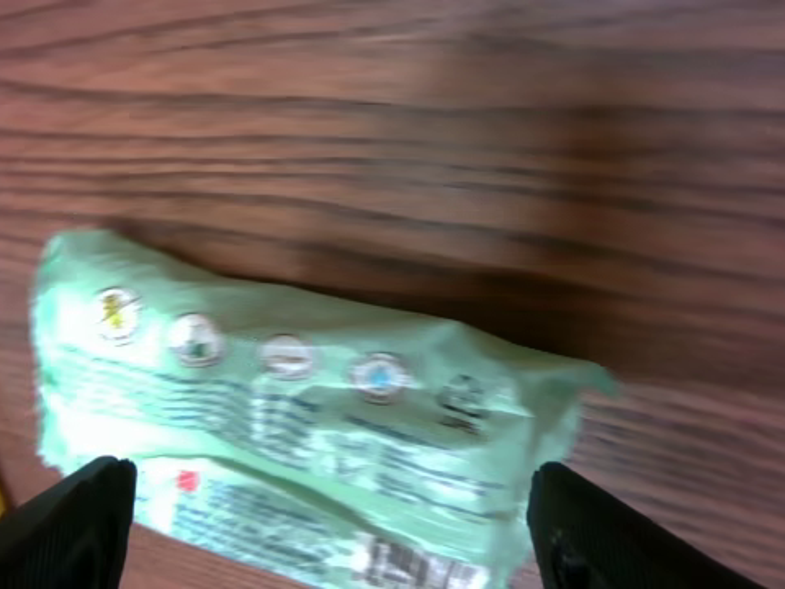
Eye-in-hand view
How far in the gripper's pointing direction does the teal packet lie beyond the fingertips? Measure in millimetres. 15 mm
